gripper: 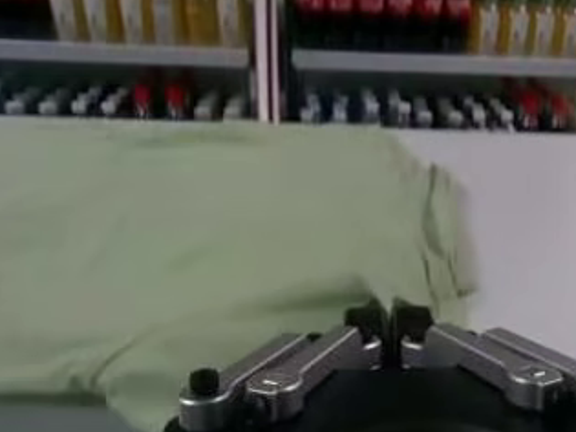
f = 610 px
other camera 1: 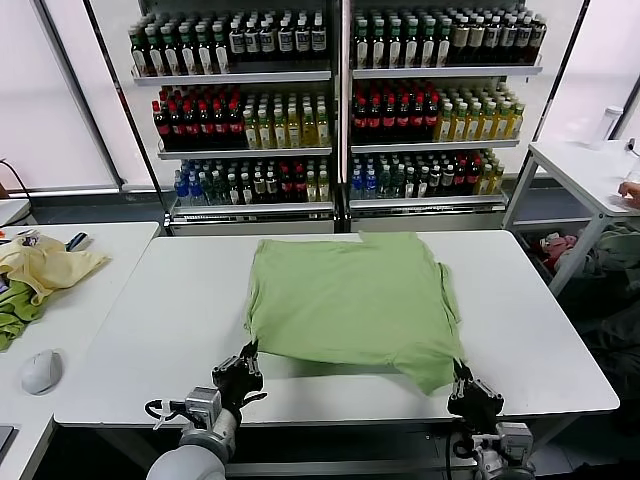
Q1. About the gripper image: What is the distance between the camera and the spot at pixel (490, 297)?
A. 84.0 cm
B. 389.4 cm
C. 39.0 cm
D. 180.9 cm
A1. C

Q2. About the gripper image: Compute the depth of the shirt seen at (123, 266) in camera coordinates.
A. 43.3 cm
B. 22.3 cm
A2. A

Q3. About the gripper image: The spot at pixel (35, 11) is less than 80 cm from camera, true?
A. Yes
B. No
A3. B

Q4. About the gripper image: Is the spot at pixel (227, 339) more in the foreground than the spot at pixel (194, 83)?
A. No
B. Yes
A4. B

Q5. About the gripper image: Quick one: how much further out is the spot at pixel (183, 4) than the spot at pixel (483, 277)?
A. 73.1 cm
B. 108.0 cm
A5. B

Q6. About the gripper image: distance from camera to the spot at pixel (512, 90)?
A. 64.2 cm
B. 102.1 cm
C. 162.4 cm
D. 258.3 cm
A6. C

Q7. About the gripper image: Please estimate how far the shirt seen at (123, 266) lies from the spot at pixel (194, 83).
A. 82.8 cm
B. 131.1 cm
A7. B

